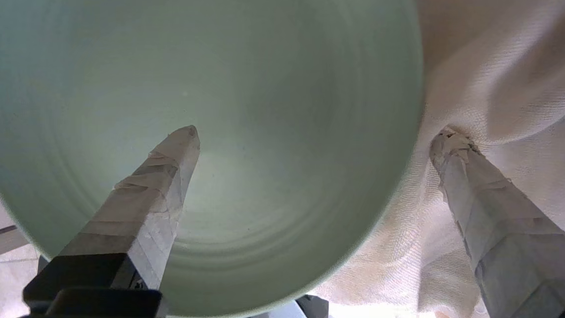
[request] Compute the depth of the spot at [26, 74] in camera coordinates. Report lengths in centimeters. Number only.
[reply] 15.9
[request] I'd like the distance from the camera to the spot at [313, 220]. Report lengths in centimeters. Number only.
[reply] 15.5
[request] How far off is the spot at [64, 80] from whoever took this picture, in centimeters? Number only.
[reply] 16.5
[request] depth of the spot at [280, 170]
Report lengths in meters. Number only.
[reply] 0.169
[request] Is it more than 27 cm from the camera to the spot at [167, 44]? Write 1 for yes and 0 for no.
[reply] 0
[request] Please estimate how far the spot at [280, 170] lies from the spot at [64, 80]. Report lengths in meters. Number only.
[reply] 0.120
